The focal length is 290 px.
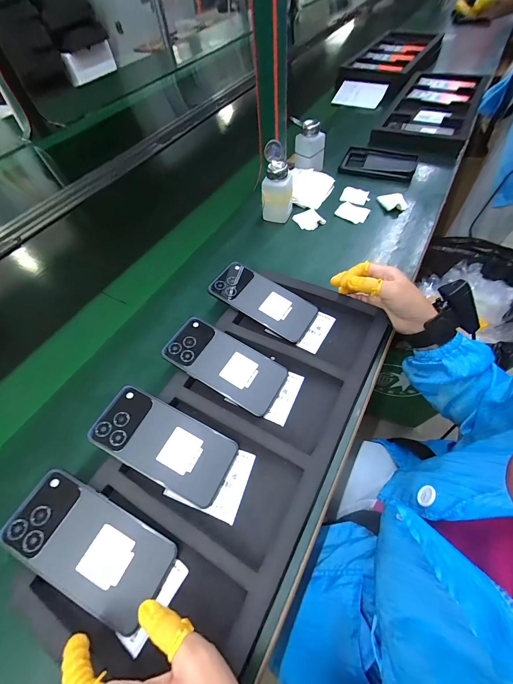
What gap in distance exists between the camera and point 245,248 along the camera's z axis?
560 mm

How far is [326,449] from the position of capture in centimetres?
31.9

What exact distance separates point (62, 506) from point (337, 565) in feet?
1.143

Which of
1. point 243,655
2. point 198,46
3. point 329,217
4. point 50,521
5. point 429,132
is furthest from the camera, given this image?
point 198,46

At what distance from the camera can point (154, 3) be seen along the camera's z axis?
1496mm

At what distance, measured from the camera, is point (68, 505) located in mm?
294

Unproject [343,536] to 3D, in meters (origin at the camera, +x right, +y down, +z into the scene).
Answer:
(0.126, 0.281, 0.412)

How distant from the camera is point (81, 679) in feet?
0.659

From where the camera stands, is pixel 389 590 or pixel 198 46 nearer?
pixel 389 590

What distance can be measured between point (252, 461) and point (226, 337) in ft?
0.539

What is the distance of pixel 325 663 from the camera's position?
0.328 metres

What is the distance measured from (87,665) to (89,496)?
129 millimetres

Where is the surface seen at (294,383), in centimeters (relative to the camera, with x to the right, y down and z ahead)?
(5.1, 5.6, 38.3)

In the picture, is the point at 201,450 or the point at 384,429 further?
the point at 384,429

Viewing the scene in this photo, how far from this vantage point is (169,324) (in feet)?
1.552

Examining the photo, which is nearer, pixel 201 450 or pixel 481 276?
pixel 201 450

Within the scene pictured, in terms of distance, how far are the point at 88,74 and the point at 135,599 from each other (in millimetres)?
2211

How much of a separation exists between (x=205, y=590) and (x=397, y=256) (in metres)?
0.543

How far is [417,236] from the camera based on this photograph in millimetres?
524

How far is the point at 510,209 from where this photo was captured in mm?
741

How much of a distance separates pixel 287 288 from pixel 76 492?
1.220 feet

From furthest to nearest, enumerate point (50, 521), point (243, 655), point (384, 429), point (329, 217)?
point (384, 429) → point (329, 217) → point (50, 521) → point (243, 655)

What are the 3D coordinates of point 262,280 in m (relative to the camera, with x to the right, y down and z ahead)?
(0.009, -0.097, 0.453)
